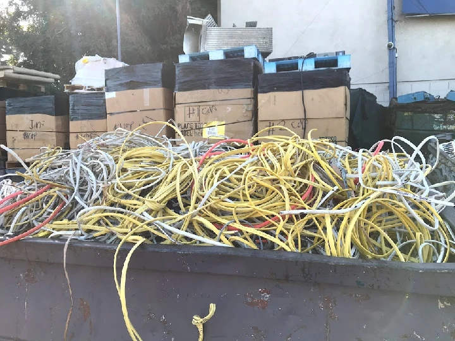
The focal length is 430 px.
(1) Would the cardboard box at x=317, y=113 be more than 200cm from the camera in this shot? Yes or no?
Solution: yes
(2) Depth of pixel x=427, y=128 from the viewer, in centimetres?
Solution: Approximately 708.4cm.
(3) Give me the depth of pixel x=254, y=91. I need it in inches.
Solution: It's about 203.1in away.
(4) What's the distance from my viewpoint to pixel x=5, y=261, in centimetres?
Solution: 279.0cm or so.
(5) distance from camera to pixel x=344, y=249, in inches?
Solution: About 99.7in.
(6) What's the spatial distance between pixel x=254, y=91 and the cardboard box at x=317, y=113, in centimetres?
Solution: Roughly 78.9cm in a straight line.
